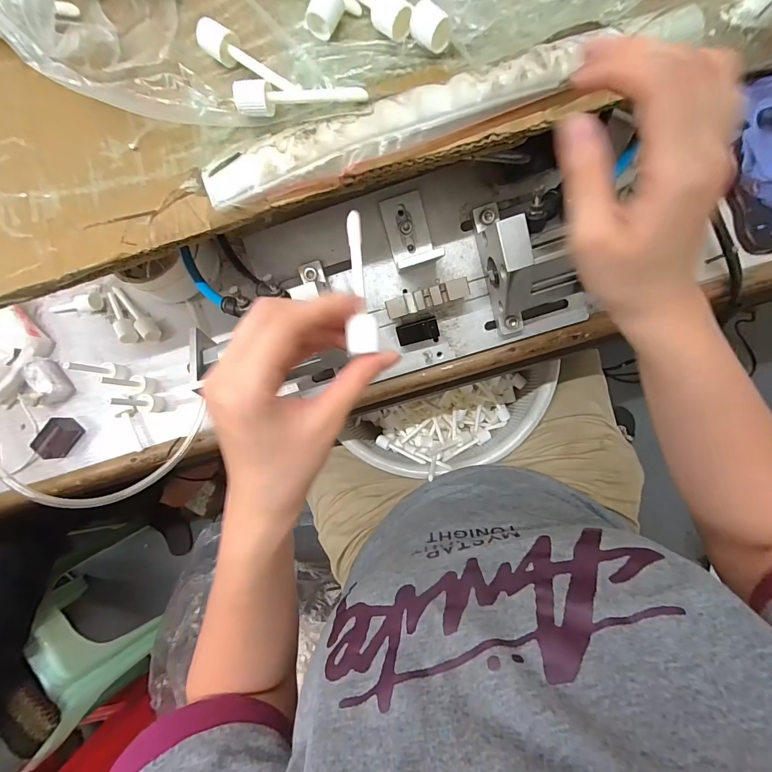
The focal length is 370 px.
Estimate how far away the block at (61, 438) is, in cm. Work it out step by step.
Endpoints: (73, 418), (41, 458)
Physical span ≈ 5.4 cm
Span in pixels = √((73 − 41)² + (458 − 418)²) = 51 px
Distance from the camera = focal length × physical span ÷ span in pixels = 370 × 5.4 ÷ 51 = 39.2 cm
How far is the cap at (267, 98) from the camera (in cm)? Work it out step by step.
Endpoints: (232, 97), (368, 97)
Physical span ≈ 8.5 cm
Span in pixels = 368 − 232 = 136 px
Distance from the camera = focal length × physical span ÷ span in pixels = 370 × 8.5 ÷ 136 = 23.1 cm
